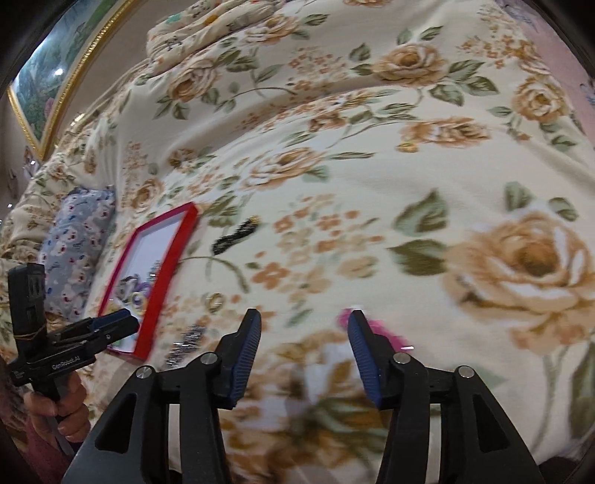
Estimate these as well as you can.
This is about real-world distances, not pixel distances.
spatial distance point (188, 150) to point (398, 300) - 666 mm
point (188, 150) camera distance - 562 mm
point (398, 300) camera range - 158 mm
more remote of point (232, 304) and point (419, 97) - point (419, 97)
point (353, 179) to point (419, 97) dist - 316 mm
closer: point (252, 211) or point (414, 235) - point (414, 235)
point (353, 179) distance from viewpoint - 271 mm
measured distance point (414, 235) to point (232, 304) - 190 mm
